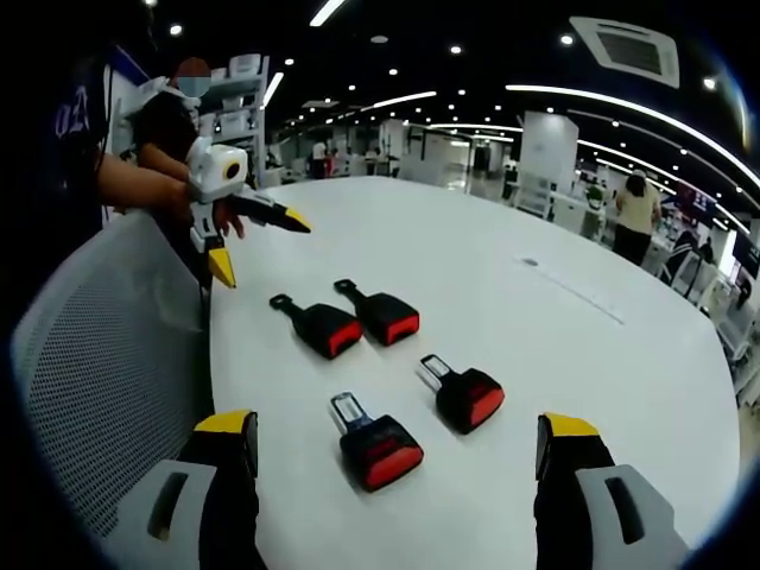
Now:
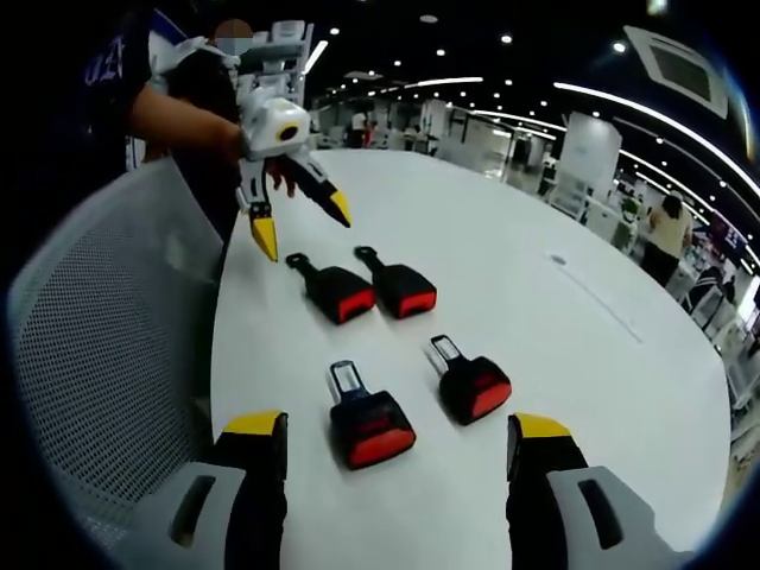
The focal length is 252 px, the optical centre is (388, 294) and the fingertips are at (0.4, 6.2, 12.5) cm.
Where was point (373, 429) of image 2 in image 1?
[382, 452]
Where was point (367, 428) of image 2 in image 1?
[376, 451]
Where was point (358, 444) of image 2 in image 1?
[371, 468]
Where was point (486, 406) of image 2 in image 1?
[482, 414]
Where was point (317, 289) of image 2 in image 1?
[305, 327]
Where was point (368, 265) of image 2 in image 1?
[350, 298]
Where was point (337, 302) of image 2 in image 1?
[327, 337]
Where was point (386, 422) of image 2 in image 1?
[393, 443]
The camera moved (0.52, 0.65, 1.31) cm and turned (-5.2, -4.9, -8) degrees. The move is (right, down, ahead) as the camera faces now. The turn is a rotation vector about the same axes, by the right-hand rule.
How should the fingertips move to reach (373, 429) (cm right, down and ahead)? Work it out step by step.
Match in image 1: (382, 452)
Lens distortion: too large to triangulate
Estimated depth ≈ 14.8 cm
Right of the camera ≈ -1.0 cm
Down from the camera ≈ 8.9 cm
Offset = (right, down, depth) - fingertips = (-1.0, 8.9, 14.8) - (0.4, 6.2, 12.5) = (-1.4, 2.7, 2.3) cm
Between the fingers? no
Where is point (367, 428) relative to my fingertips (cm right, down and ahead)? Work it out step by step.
Match in image 1: (376, 451)
Lens distortion: too large to triangulate
Estimated depth ≈ 14.8 cm
Right of the camera ≈ -1.3 cm
Down from the camera ≈ 8.7 cm
Offset = (right, down, depth) - fingertips = (-1.3, 8.7, 14.8) - (0.4, 6.2, 12.5) = (-1.7, 2.5, 2.3) cm
Between the fingers? no
